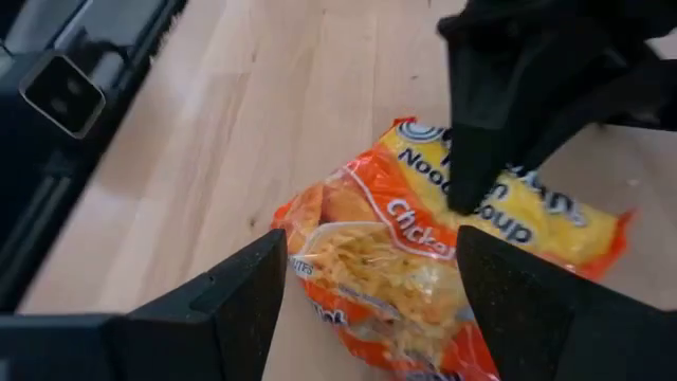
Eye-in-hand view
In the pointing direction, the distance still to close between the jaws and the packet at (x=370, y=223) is 1 in.
